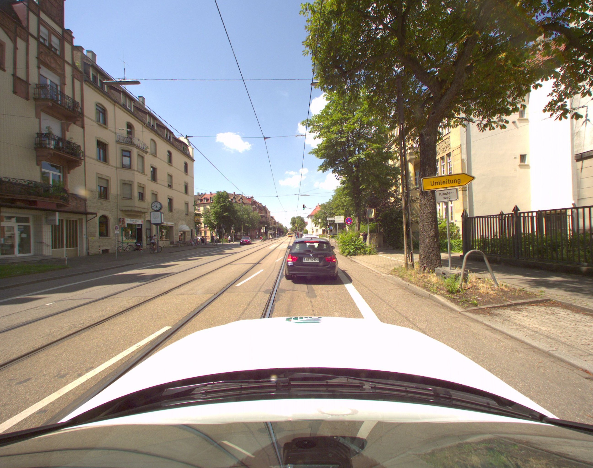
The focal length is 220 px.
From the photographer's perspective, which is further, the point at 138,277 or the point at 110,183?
the point at 110,183

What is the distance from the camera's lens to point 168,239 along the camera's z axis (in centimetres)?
3129

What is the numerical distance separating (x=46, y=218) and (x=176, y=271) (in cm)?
1414

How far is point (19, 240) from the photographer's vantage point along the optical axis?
1480cm

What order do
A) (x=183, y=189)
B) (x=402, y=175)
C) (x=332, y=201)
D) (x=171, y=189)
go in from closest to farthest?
(x=402, y=175) → (x=171, y=189) → (x=183, y=189) → (x=332, y=201)

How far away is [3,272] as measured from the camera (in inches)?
386

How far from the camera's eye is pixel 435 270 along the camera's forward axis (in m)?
6.50

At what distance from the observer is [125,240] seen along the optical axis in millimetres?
23161

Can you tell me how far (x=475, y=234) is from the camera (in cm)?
1023

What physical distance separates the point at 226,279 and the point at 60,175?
19507mm

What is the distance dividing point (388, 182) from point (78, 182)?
997 inches

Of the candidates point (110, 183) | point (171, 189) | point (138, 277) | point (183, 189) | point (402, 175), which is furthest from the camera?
point (183, 189)

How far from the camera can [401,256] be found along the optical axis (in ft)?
44.3

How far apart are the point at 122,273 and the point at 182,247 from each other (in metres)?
24.1

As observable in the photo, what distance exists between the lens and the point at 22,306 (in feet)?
17.5

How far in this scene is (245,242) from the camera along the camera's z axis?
3960 centimetres

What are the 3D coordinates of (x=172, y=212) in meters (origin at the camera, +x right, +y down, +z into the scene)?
(-18.99, -2.95, 32.79)

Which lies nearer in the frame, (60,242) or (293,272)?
(293,272)

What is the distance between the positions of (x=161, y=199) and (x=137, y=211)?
7079mm

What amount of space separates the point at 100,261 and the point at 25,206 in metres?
5.16

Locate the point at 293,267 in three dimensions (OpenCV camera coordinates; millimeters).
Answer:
(-215, 1045, 6835)

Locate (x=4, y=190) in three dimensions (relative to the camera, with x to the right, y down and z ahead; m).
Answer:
(-18.16, -2.58, 13.58)

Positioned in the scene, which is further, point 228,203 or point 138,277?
point 228,203
